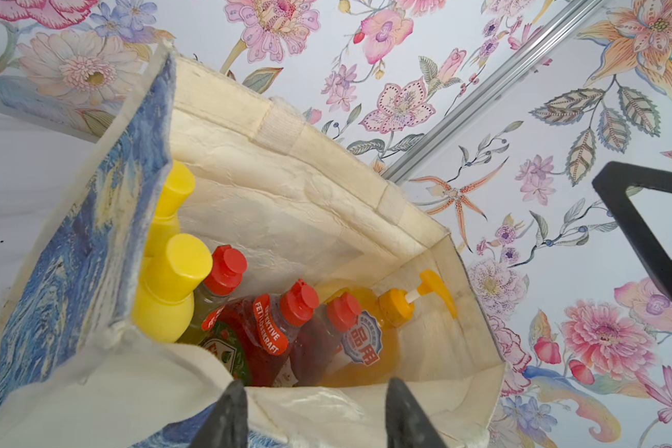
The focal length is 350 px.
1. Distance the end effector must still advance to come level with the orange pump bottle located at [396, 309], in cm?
about 21.5 cm
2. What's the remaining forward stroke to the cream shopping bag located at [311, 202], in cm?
about 22.5 cm
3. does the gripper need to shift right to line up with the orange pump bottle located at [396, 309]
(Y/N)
Y
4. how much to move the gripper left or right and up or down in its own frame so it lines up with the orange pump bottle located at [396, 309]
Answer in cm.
right 8.1 cm and down 16.8 cm
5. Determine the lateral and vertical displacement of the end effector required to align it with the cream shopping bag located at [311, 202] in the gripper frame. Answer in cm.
left 0.7 cm and down 5.6 cm
